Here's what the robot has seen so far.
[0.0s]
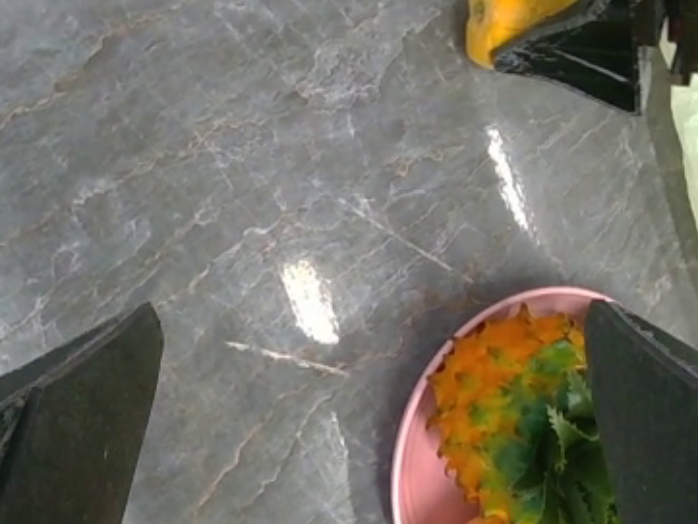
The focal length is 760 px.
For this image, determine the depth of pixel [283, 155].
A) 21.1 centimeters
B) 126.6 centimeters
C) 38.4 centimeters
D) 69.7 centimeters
C)

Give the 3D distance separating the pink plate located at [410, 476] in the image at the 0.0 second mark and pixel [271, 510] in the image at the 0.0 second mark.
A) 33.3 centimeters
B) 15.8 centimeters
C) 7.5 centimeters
C)

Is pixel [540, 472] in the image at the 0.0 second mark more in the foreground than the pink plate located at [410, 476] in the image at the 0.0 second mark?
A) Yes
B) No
A)

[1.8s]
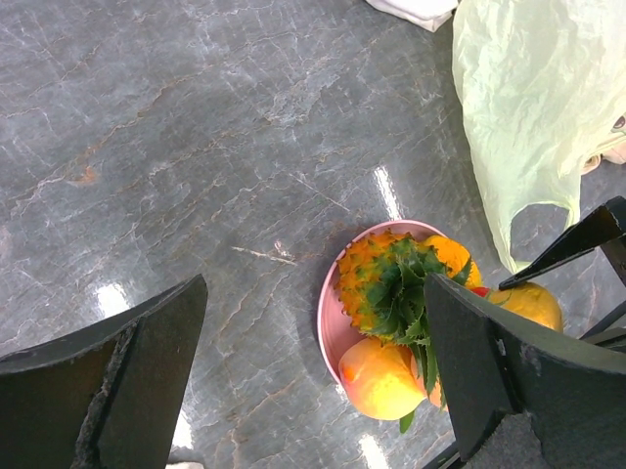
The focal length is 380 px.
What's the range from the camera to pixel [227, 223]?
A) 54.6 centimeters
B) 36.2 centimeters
B)

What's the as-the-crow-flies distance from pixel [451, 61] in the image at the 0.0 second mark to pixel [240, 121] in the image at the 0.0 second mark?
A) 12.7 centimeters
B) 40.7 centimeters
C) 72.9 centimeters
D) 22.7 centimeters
A)

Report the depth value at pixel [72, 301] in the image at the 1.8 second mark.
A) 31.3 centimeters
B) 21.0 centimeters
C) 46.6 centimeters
A)

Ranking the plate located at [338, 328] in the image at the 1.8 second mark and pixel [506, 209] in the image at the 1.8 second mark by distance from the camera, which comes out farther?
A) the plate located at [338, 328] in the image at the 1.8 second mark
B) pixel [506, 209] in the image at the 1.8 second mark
B)

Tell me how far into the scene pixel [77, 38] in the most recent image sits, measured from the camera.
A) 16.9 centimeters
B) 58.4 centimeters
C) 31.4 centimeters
C)

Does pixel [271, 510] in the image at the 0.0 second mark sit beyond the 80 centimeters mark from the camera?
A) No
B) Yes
A)

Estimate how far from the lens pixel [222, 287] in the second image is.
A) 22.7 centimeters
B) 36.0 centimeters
B)

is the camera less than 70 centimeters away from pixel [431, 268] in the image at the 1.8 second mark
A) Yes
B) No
A)

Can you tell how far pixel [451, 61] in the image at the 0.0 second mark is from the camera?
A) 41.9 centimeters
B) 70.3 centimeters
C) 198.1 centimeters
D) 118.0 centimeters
A)

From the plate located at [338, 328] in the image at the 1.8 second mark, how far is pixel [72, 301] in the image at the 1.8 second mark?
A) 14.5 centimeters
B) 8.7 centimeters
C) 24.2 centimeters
C)

